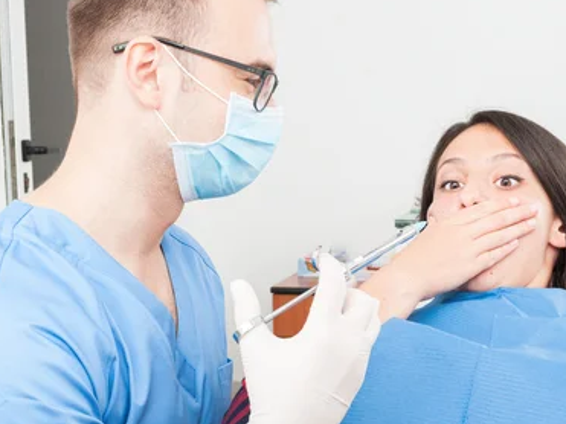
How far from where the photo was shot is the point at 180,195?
128cm

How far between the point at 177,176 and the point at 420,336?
0.44 meters

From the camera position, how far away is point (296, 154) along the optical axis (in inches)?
156

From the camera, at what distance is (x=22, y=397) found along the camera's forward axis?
983 millimetres

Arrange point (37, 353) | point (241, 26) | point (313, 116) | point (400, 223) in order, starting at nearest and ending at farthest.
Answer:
point (37, 353) < point (241, 26) < point (400, 223) < point (313, 116)

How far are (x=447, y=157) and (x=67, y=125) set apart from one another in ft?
8.41

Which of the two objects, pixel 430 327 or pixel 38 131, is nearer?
pixel 430 327

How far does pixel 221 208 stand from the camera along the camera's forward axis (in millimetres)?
4096

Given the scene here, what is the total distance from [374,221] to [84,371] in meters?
2.89

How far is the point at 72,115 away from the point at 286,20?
1071 millimetres

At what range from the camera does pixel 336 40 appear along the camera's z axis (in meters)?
3.90

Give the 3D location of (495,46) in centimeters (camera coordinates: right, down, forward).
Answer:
(94, -73, 367)

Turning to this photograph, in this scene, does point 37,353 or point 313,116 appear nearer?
point 37,353

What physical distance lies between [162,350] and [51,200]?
0.27m

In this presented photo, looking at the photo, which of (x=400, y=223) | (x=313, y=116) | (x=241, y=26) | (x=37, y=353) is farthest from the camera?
(x=313, y=116)

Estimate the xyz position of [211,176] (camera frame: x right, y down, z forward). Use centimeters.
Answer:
(-11, -5, 127)

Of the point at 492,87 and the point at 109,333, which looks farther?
the point at 492,87

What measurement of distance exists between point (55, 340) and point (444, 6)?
3064mm

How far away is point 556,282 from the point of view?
157cm

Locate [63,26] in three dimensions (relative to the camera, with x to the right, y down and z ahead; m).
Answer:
(-0.95, -0.81, 3.72)

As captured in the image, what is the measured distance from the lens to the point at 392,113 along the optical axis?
3.84m

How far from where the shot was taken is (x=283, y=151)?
157 inches

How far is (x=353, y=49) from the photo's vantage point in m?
3.88
